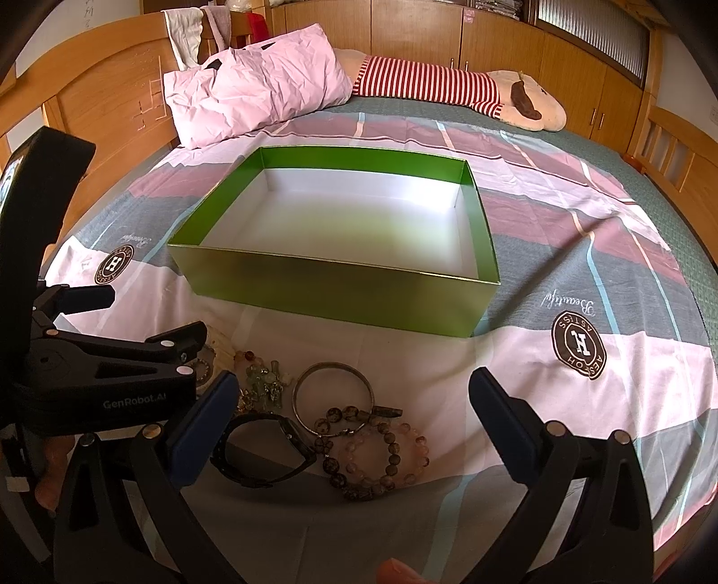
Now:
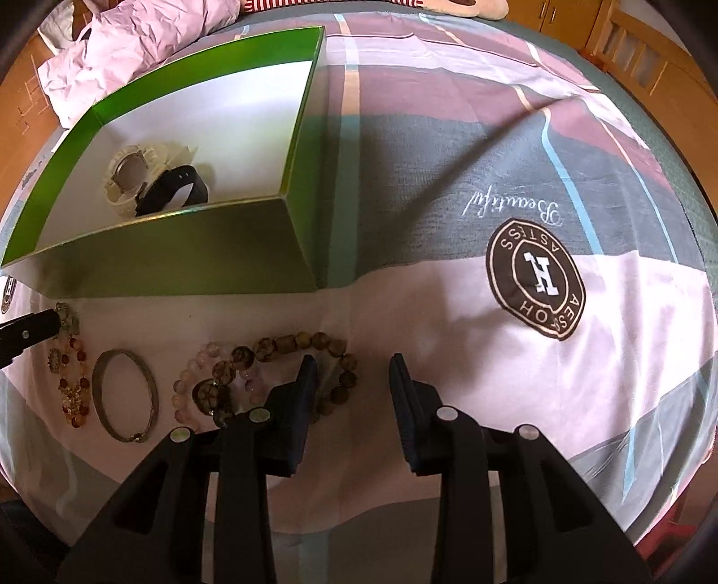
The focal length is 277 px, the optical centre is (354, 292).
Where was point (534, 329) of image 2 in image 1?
[576, 370]
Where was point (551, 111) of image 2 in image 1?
[595, 233]
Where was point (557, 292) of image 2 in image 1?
[589, 354]
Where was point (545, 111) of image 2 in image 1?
[591, 235]
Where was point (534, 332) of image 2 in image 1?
[575, 372]
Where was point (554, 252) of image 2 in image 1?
[589, 331]
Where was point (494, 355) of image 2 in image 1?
[555, 382]
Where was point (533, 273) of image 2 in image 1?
[576, 342]
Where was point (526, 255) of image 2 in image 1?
[572, 332]
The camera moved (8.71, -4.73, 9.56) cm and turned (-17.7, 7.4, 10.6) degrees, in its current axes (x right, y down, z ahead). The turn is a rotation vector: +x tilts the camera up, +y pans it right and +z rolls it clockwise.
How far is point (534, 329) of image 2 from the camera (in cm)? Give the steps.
Match in image 1: (576, 370)
Lens distortion: too large to triangulate
Depth by eye: about 12.8 cm
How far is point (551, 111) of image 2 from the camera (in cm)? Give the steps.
Match in image 1: (595, 233)
Lens distortion: too large to triangulate
Depth by eye: about 19.1 cm
